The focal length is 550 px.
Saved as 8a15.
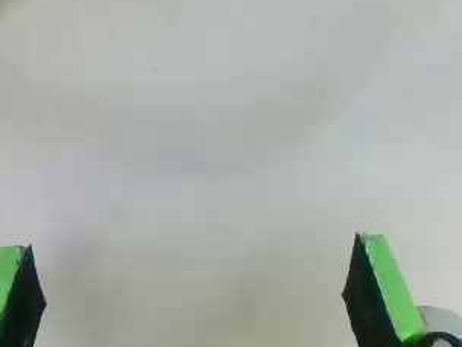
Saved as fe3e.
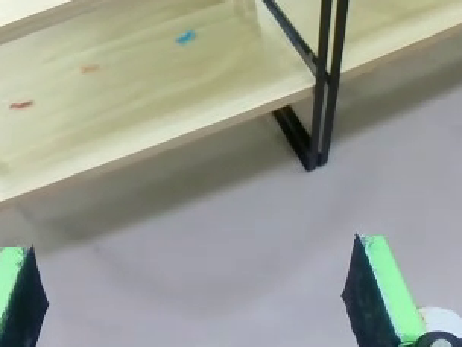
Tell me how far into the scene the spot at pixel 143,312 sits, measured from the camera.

567 millimeters

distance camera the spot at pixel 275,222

610 millimeters

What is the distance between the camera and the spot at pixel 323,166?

639 millimeters

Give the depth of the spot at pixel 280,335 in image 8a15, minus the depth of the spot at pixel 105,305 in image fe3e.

-334 millimeters

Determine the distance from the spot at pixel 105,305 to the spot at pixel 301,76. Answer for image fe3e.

313 millimeters

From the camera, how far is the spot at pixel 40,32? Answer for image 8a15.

237 millimeters

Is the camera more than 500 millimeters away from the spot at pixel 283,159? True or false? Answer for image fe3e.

true

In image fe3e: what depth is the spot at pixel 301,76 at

505 millimeters

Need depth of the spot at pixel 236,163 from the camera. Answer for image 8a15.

236 millimeters

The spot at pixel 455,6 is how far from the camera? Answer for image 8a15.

230 millimeters

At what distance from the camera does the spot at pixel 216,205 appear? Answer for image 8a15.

237 millimeters

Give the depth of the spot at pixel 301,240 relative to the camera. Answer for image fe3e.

597 millimeters

